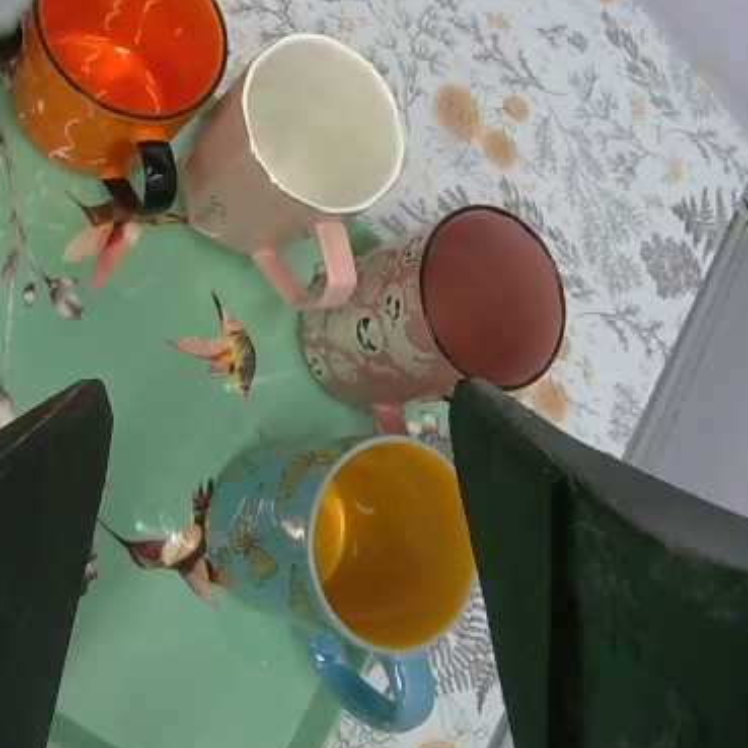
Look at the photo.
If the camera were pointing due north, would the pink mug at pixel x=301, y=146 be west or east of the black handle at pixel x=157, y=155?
east
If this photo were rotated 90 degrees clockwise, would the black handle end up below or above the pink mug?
above
